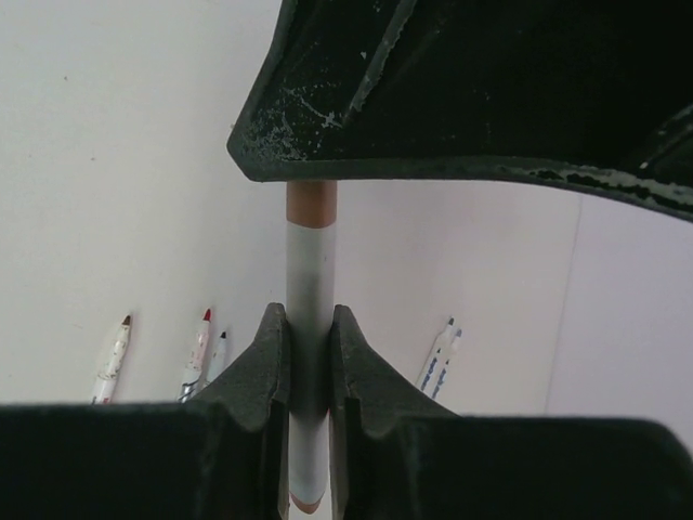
What's the camera depth reading for the cap located at x=311, y=202? (in centimetres) Round it. Answer in JSON.
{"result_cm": 11}
Tell me the distance from the viewpoint to point x=456, y=327. (in centimetres) Round it. Answer in JSON.
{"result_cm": 46}
As seen in the photo, which lies farther from the camera: point x=574, y=342 or point x=230, y=306? Answer in JSON.
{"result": "point x=574, y=342"}
Depth to point x=389, y=189, please. (in centimetres) Round it. Answer in JSON.
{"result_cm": 36}
What's the distance to point x=272, y=498 from the camera position? (in centimetres) Round it. Answer in JSON.
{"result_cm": 7}
